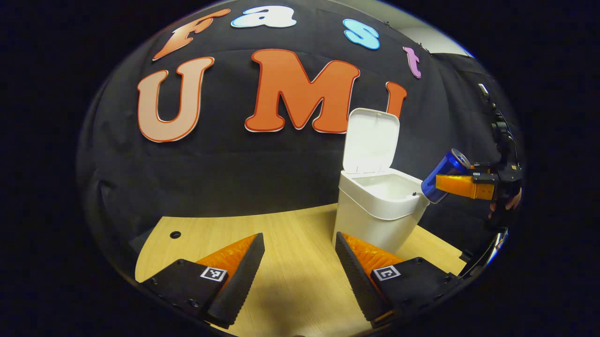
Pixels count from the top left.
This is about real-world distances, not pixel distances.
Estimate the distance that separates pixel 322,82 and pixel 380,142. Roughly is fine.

273mm

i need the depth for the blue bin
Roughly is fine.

blue bin not found

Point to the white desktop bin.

375,210

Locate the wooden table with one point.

290,234

